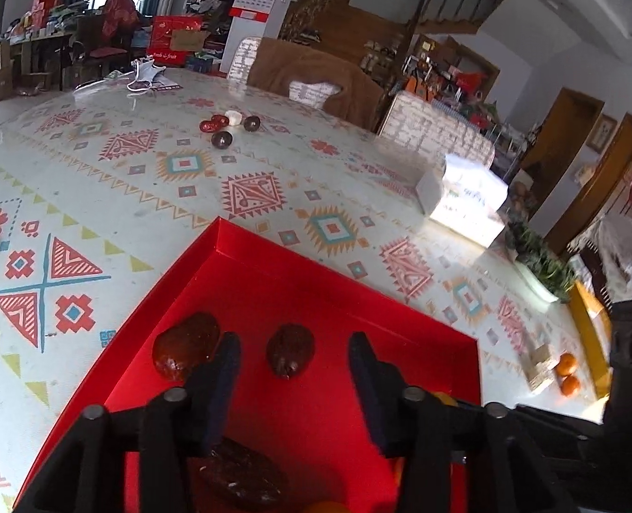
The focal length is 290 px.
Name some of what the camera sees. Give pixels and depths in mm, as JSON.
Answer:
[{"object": "red carton", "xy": [175, 45], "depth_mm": 1746}]

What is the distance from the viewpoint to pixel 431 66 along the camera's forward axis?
7.558ft

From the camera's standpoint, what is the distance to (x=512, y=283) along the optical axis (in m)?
0.39

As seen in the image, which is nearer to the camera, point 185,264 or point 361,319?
point 185,264

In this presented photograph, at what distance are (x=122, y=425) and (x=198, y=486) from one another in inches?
3.40

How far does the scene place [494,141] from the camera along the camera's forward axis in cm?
316.4

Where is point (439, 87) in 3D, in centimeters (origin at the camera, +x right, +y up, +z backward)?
(127.0, 170.7, -235.5)

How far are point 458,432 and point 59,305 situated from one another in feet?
0.76

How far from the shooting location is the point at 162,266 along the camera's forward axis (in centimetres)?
19.6

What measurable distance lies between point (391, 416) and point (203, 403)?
54 millimetres

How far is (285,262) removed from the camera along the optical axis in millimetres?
210

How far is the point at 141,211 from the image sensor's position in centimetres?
22.5

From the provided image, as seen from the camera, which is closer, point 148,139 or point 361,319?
point 361,319

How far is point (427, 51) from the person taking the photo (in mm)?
2149

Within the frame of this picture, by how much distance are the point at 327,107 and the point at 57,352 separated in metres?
0.86

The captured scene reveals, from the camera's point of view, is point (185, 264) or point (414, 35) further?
point (414, 35)

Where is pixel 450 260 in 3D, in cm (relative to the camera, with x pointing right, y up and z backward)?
(18.0, -0.4, -35.4)

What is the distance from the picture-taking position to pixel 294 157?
39.4 cm
